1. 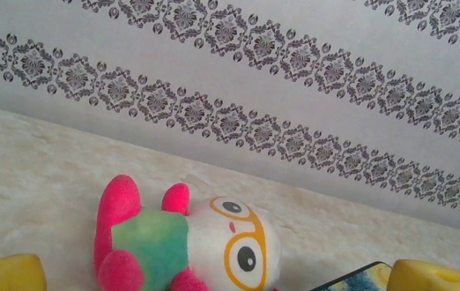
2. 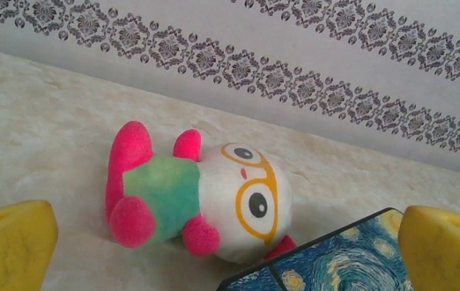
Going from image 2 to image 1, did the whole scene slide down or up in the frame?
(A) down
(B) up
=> A
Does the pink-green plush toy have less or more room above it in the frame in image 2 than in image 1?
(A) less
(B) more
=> A
